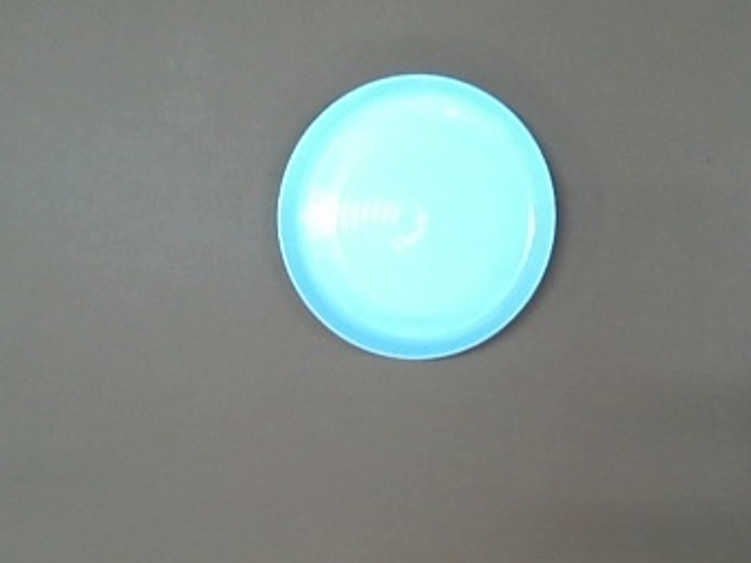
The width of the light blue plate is 186 millimeters.
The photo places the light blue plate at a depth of 575 millimeters.
